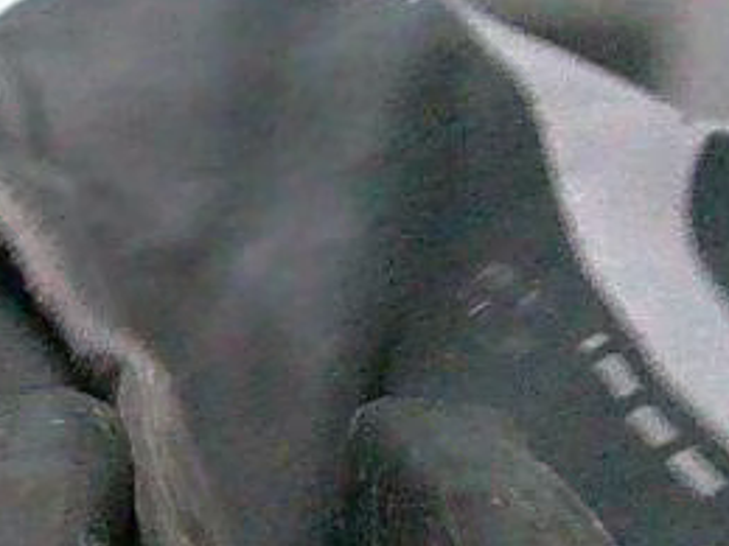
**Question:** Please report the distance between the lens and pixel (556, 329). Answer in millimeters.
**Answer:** 181 millimeters

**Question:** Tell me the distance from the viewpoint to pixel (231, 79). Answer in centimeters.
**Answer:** 17.7 centimeters

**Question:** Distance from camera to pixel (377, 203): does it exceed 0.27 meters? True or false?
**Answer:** false

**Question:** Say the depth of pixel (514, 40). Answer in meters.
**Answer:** 0.222 meters

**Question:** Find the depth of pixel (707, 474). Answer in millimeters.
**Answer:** 166 millimeters

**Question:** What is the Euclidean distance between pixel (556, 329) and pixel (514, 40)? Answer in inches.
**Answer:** 2.6 inches

